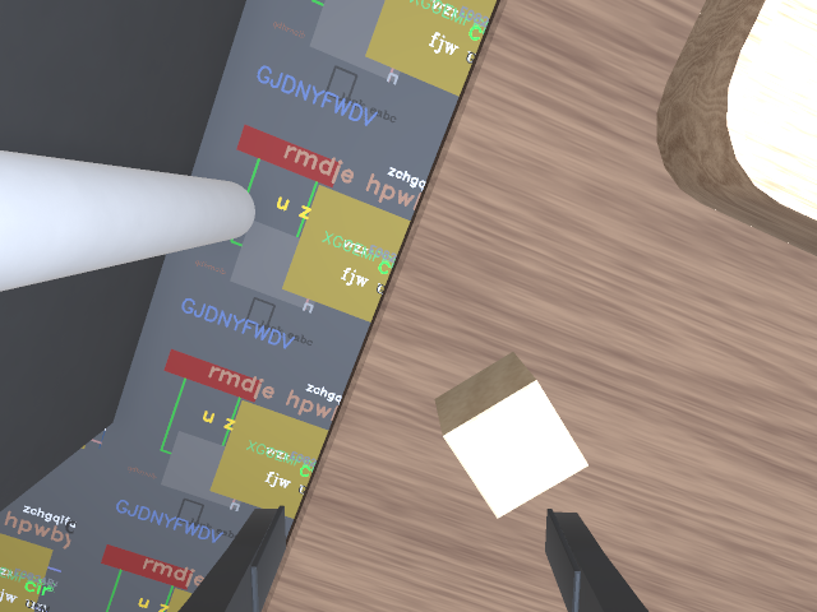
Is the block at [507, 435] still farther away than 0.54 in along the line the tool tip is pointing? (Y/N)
Y
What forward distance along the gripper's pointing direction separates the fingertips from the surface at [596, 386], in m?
0.066 m
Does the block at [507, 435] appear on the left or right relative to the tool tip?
right
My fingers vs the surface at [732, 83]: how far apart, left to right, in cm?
right: 8.2 cm
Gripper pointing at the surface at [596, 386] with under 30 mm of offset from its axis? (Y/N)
N
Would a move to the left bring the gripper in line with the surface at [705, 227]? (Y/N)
N
